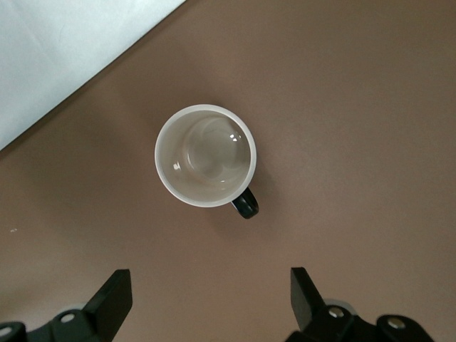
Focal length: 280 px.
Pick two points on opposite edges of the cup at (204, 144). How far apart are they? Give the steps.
True size ~ 9.4 cm
Opposite edges: (203, 104), (207, 206)
Size in the image = sqrt((207 - 203)**2 + (206 - 104)**2) = 102 px
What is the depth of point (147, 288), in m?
0.367
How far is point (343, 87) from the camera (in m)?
0.313
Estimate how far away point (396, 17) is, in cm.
29.9
